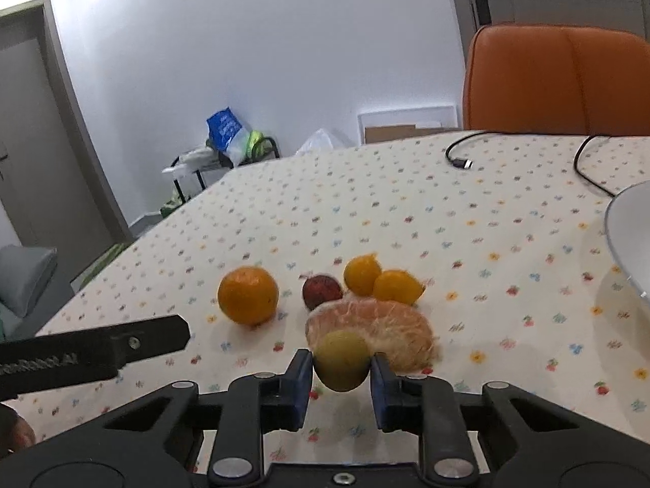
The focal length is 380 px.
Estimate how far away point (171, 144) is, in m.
2.092
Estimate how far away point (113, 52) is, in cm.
179.4
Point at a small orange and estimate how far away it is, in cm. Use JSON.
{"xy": [393, 284], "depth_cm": 21.2}
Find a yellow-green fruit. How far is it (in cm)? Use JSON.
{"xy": [342, 355], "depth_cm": 13.0}
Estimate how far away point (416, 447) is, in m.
0.142
